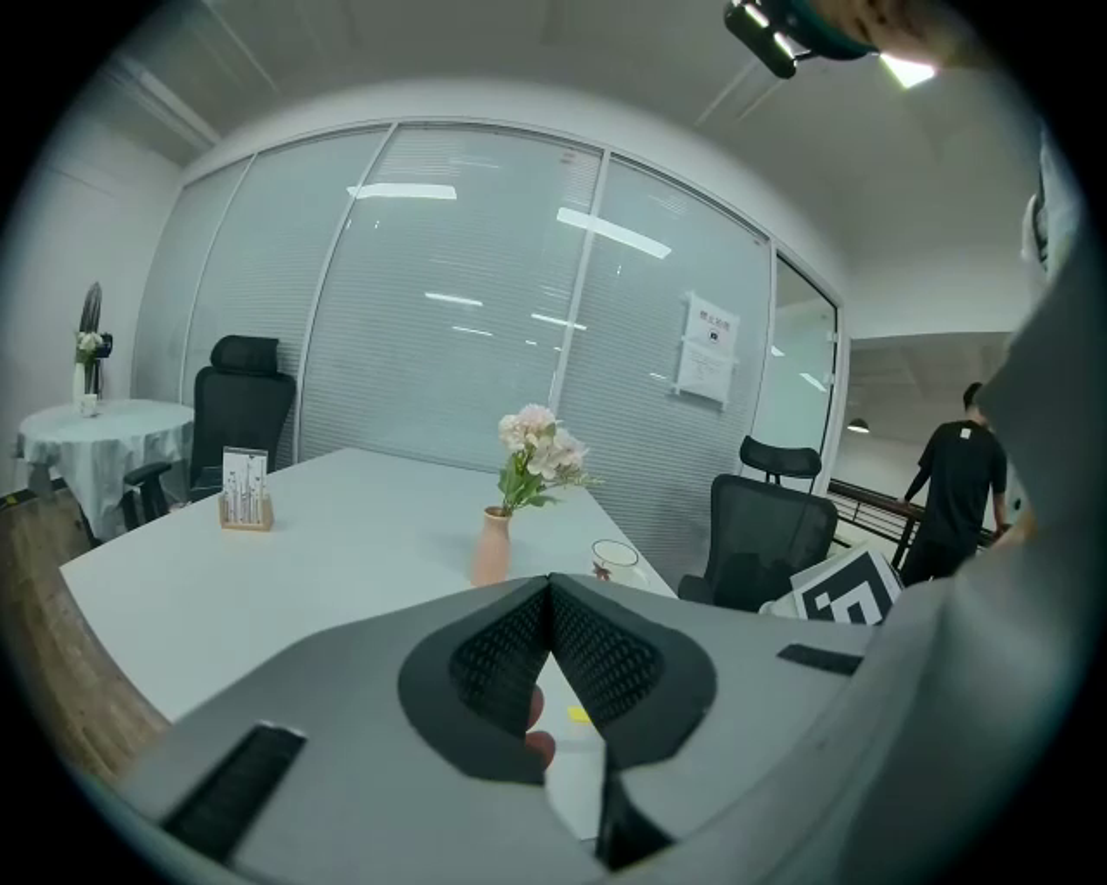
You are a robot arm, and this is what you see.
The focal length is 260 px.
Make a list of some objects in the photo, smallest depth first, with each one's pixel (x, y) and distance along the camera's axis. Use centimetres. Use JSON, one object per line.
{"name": "white flower bouquet", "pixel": [543, 457], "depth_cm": 35.3}
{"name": "pink vase", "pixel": [492, 553], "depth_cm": 38.6}
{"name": "black office chair", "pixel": [763, 533], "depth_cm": 78.4}
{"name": "white paper notice", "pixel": [706, 363], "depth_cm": 115.5}

